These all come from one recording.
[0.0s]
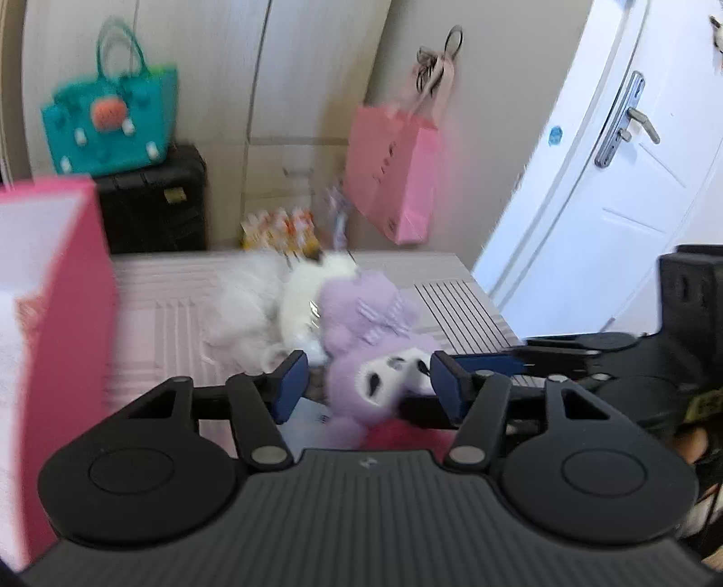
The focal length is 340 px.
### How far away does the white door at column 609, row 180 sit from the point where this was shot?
56.0 cm

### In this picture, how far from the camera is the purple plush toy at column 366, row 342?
19.0 cm

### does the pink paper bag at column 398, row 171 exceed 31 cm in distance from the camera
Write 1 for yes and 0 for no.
1

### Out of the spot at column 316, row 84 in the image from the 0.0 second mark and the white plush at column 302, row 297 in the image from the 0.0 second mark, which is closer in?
The white plush at column 302, row 297 in the image from the 0.0 second mark

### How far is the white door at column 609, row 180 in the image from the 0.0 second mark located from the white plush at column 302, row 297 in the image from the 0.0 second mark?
69.4 cm

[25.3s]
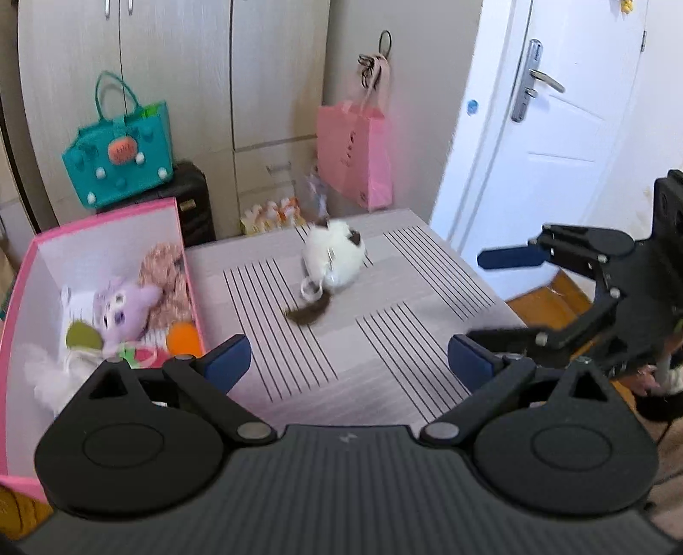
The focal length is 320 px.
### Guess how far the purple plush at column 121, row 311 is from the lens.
28.3 cm

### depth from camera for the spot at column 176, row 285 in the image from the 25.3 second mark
31.8 cm

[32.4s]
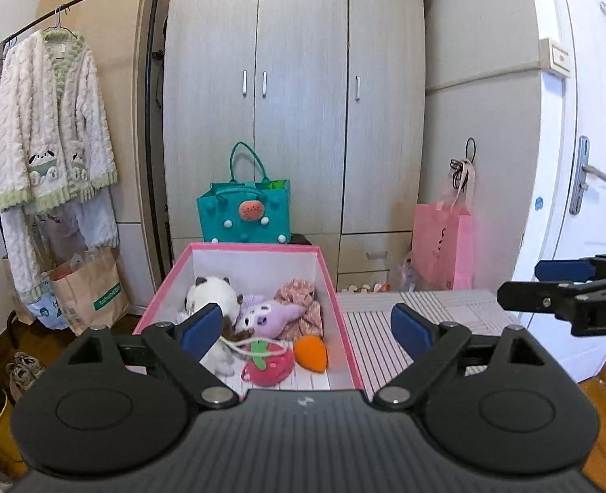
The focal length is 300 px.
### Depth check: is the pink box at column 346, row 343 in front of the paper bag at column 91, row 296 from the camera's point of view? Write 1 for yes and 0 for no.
1

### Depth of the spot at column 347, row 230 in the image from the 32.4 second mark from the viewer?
126.9 cm

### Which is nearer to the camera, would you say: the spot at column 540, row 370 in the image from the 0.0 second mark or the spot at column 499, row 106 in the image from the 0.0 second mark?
The spot at column 540, row 370 in the image from the 0.0 second mark

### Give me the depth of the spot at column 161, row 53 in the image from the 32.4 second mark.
99.4 cm

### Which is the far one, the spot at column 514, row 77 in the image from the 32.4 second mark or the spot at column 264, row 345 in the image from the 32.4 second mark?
The spot at column 514, row 77 in the image from the 32.4 second mark

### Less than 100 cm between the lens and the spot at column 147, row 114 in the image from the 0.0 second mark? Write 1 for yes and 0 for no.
1

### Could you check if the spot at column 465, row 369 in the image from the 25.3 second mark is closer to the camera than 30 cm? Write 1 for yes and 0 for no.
1

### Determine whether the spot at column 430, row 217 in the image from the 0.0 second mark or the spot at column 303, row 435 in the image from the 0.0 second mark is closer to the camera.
The spot at column 303, row 435 in the image from the 0.0 second mark

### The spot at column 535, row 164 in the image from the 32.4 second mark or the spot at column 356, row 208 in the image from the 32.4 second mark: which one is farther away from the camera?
The spot at column 356, row 208 in the image from the 32.4 second mark

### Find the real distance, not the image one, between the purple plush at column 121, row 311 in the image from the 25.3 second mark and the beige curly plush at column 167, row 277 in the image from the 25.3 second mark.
6.7 cm

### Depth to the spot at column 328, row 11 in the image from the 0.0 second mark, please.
70.8 cm

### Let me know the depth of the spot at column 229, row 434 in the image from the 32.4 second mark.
4.6 cm

